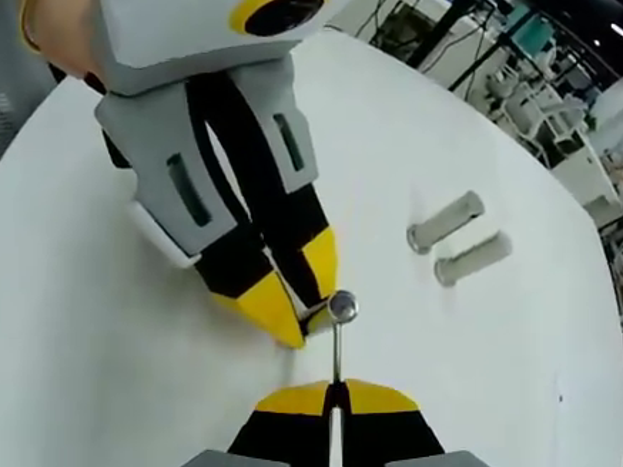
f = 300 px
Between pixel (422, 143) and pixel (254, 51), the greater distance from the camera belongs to pixel (422, 143).
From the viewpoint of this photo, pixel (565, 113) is 89.9 inches away.
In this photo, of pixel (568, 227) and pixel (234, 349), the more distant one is pixel (568, 227).
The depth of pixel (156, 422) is 4.4 inches.
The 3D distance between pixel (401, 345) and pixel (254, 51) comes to 7.3 inches.
